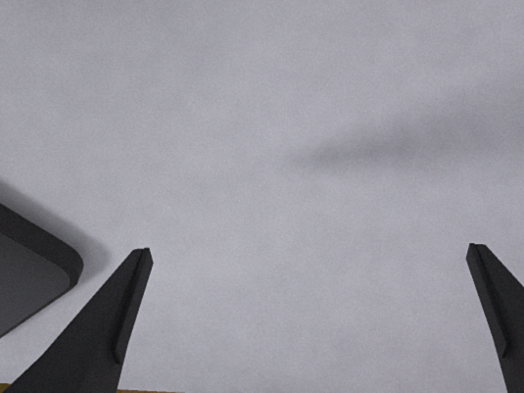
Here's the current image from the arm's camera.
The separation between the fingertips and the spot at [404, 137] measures 41 mm.
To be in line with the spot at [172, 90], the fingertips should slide 34 mm left.
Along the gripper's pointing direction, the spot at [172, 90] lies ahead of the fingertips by 27 mm.
